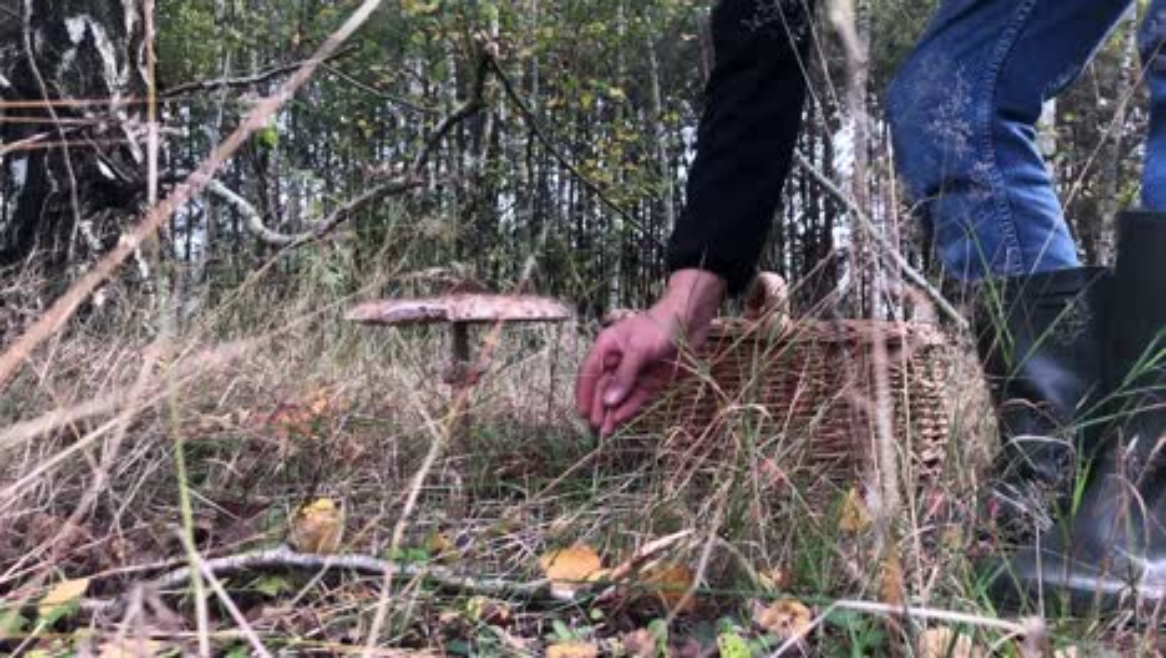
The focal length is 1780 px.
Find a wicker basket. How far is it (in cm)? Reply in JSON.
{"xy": [803, 397], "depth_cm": 176.9}
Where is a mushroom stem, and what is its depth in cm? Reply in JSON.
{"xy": [462, 377], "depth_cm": 179.1}
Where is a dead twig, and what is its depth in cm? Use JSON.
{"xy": [360, 567], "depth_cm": 135.7}
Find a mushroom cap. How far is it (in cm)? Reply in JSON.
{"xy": [462, 310], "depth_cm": 184.1}
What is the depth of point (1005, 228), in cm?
166.3
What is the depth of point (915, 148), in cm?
170.8
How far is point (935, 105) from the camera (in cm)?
169.7
